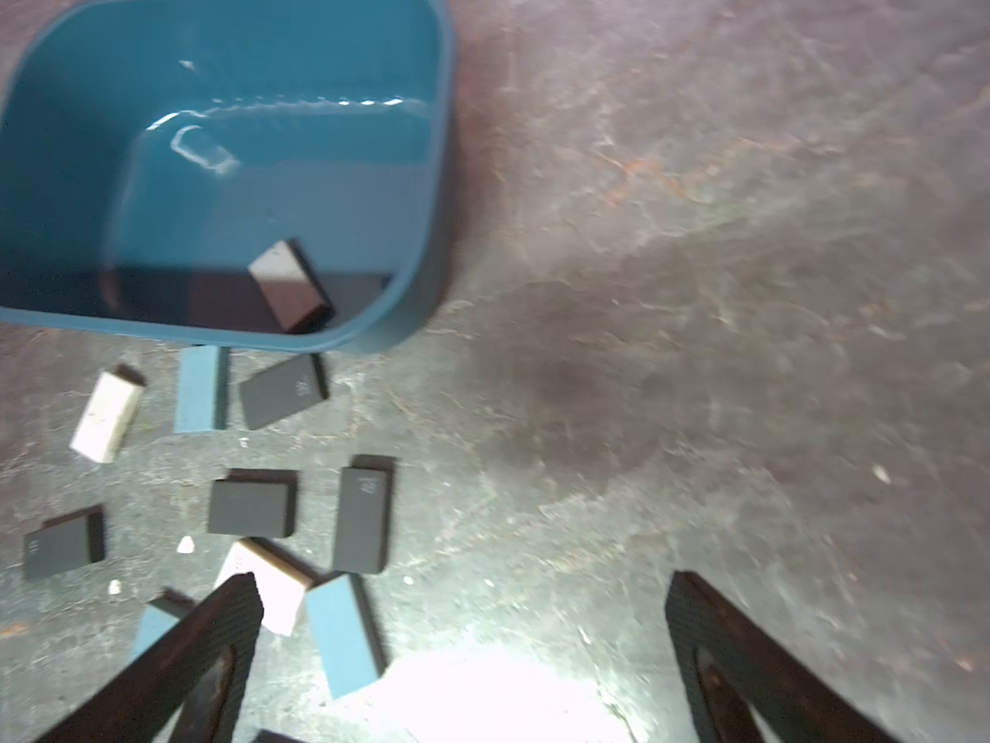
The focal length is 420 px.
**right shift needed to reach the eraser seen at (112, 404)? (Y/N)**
N

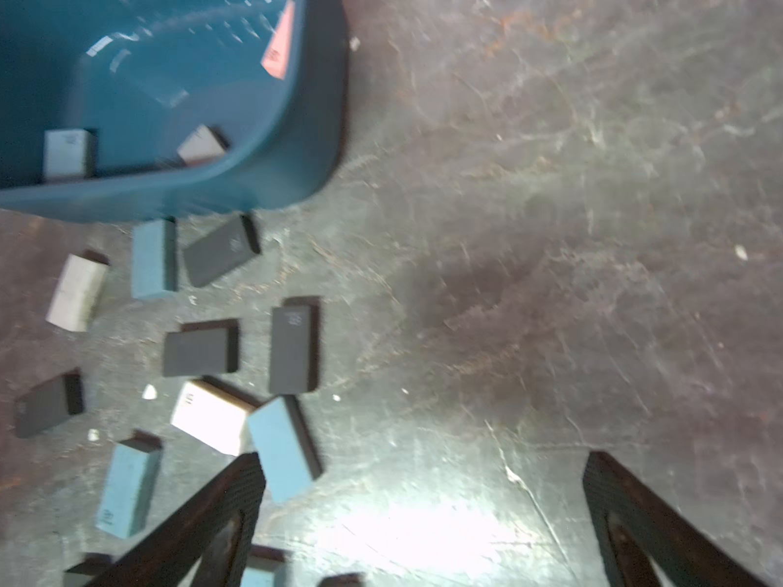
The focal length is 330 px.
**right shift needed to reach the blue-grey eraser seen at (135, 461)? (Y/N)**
N

